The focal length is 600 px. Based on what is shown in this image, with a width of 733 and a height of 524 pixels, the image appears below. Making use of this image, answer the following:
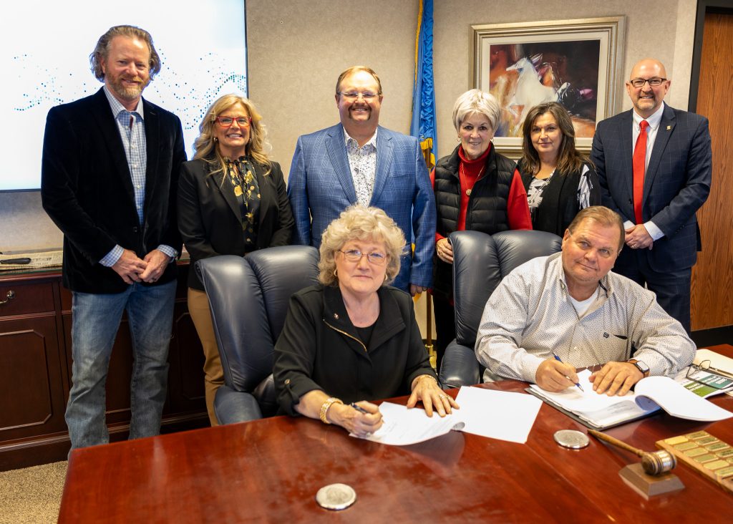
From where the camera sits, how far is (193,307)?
2.38 metres

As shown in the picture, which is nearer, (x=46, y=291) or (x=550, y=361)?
(x=550, y=361)

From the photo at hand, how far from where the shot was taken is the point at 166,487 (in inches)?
44.6

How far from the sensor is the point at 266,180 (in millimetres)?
2510

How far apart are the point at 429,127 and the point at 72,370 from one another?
95.2 inches

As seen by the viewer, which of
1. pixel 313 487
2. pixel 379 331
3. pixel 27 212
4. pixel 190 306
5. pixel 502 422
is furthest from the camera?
pixel 27 212

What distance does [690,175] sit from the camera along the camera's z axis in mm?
2783

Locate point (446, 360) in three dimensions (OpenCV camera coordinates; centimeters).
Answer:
(27, 33, 202)

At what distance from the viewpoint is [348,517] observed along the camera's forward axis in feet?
3.42

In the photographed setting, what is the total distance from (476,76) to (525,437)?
289cm

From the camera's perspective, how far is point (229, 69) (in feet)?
10.1

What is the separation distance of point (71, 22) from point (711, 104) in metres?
3.77

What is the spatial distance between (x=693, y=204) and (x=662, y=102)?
20.8 inches

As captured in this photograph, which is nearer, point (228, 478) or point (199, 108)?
point (228, 478)

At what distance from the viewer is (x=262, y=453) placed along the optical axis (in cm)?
126

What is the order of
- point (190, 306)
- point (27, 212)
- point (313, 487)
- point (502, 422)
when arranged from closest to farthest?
1. point (313, 487)
2. point (502, 422)
3. point (190, 306)
4. point (27, 212)

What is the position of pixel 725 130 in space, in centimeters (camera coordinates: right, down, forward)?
(238, -87, 399)

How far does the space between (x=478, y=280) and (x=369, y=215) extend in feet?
2.07

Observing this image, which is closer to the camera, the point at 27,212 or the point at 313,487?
the point at 313,487

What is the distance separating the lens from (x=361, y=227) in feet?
5.61

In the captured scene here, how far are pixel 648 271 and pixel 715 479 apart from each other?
187 cm

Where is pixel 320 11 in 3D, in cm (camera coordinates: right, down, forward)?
(-27, -146, 350)

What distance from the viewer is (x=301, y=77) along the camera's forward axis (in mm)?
3516
